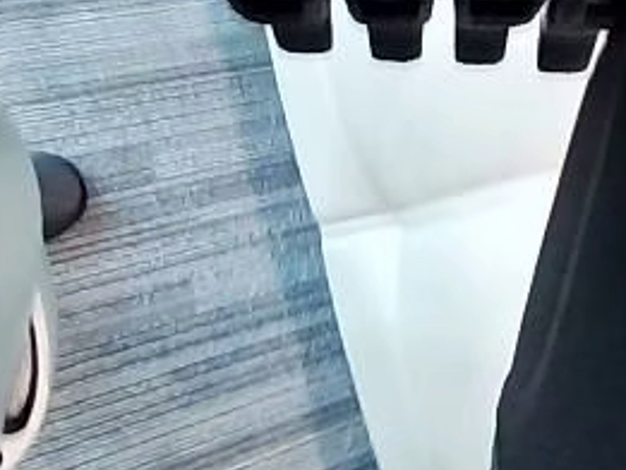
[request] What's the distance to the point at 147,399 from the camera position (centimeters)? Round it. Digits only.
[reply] 64
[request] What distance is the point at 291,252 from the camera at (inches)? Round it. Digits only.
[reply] 26
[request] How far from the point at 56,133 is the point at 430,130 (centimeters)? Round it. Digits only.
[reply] 38
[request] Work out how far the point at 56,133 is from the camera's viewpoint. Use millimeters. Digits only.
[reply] 616
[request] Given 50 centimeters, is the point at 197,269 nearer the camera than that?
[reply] no
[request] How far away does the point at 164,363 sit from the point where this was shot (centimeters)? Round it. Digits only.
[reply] 64
